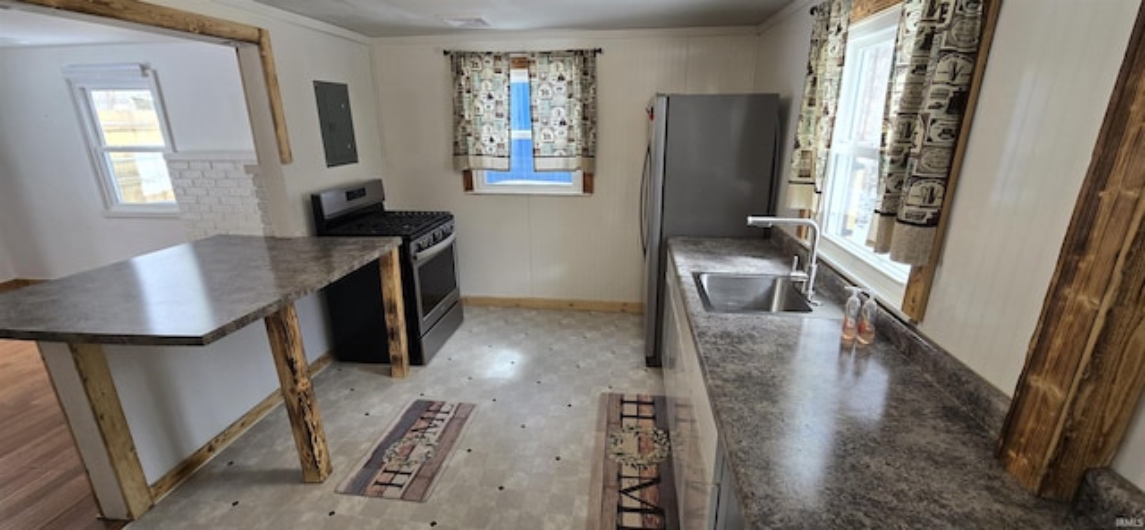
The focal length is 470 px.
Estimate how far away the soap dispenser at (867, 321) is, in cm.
150.4
